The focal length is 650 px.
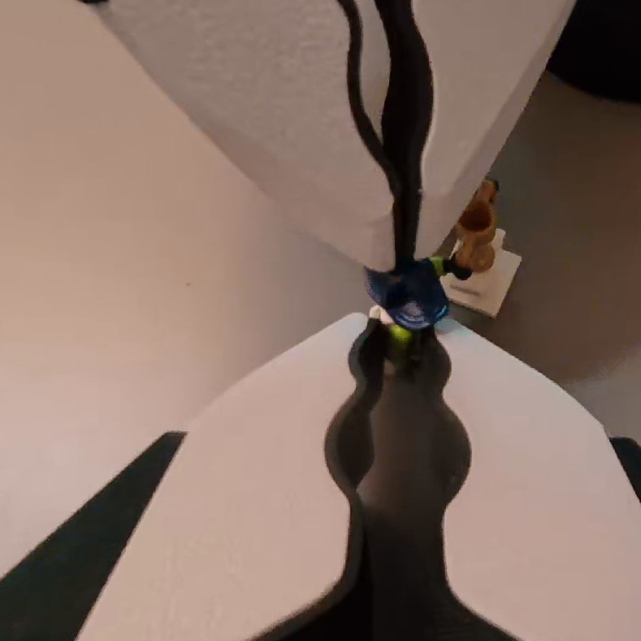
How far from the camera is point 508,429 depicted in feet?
0.303

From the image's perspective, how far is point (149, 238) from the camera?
0.573 ft

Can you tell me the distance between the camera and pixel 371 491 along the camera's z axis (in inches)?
5.63

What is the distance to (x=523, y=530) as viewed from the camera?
0.245 ft

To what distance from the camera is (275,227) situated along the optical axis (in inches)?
6.75

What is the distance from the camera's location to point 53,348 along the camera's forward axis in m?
0.166
